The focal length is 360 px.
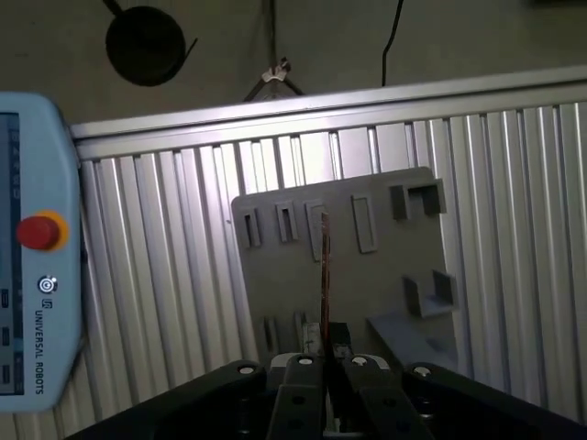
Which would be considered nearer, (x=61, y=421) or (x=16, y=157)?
(x=16, y=157)

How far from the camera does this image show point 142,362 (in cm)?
37.0

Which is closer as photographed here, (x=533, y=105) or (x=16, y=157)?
(x=16, y=157)

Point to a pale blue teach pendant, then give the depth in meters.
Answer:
(32, 276), 0.327 meters

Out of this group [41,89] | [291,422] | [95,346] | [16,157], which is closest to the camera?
[291,422]

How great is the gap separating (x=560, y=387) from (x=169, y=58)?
1.21 meters

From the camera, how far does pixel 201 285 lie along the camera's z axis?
37.0 cm

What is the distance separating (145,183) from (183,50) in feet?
3.07

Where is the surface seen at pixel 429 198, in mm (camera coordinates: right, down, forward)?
(132, -25, 352)

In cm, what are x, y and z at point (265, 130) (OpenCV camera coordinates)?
(-2.9, -9.4, 36.3)

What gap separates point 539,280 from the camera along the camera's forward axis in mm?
387

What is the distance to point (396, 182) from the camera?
1.200 feet

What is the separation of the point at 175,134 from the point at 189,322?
191 mm

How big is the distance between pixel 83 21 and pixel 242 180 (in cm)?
113.0

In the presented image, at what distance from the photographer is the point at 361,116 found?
1.207ft

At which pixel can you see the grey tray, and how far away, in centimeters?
[385, 266], 37.0 centimeters

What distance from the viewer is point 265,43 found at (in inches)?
44.70

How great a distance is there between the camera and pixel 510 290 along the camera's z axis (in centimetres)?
38.6

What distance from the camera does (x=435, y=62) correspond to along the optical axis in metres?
1.17
